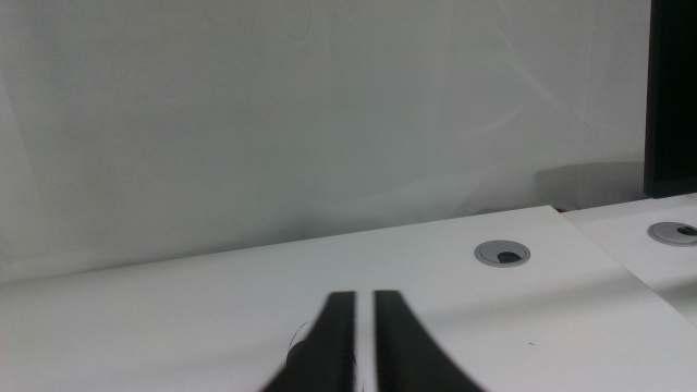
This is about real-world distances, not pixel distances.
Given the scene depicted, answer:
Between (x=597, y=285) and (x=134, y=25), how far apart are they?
0.514m

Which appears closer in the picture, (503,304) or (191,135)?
(503,304)

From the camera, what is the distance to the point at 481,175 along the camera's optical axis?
63.7 centimetres

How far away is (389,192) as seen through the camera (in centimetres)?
62.0

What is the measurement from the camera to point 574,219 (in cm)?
59.5

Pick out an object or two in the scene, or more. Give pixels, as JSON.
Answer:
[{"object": "round grey cable grommet", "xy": [504, 254]}]

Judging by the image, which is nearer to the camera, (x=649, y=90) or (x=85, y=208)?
(x=649, y=90)

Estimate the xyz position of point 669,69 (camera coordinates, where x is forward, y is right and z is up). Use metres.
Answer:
(0.370, 0.246, 0.097)

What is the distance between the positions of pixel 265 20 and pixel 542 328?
40.1 centimetres

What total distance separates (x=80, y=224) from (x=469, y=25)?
500mm

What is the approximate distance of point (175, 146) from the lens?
1.803ft

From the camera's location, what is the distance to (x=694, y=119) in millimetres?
384

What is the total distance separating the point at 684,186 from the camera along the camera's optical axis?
16.07 inches

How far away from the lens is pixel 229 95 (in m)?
0.541

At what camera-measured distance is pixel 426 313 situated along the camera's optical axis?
43.7 centimetres

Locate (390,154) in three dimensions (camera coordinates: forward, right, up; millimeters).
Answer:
(602, 60, 54)

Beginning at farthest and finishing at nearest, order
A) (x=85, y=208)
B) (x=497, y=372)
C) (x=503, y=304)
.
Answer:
(x=85, y=208), (x=503, y=304), (x=497, y=372)

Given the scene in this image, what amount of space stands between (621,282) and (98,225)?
54.9cm
